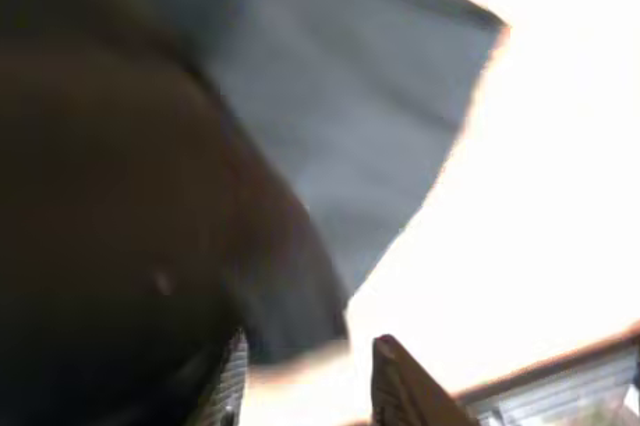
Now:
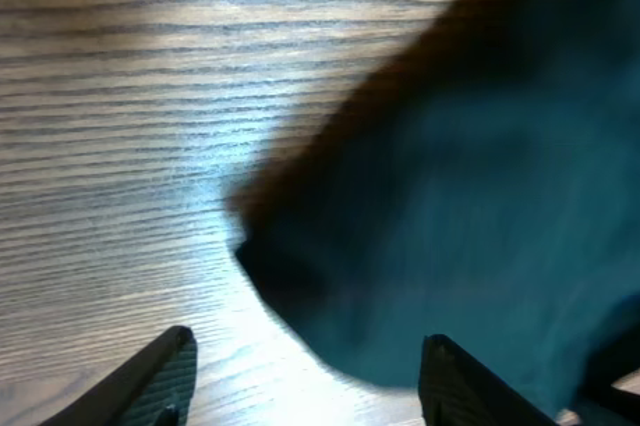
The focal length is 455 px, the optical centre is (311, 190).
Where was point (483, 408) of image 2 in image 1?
on the gripper
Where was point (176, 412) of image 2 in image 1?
on the gripper
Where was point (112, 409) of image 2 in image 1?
on the gripper
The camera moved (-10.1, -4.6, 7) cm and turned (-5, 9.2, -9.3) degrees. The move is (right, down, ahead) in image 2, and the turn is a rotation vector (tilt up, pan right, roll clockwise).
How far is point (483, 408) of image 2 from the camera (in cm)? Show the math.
In image 1: it moves with the camera, so can't triangulate
Estimated depth: about 6.3 cm
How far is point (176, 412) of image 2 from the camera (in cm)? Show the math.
In image 1: it moves with the camera, so can't triangulate
Estimated depth: about 8.5 cm
